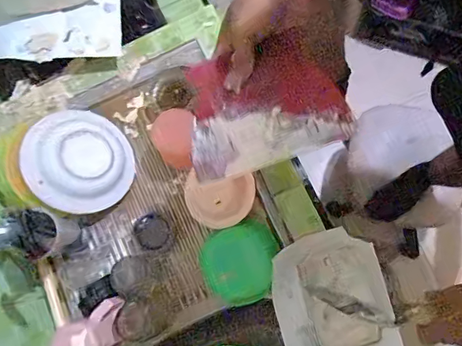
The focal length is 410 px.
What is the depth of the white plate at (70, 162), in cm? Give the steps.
Opposite edges: (18, 162), (135, 162)
Real size ≈ 23.2 cm
Size in the image = 135 - 18 = 117 px
Distance = focal length × real size / size in the image = 410 × 23.2 / 117 = 81.3 cm
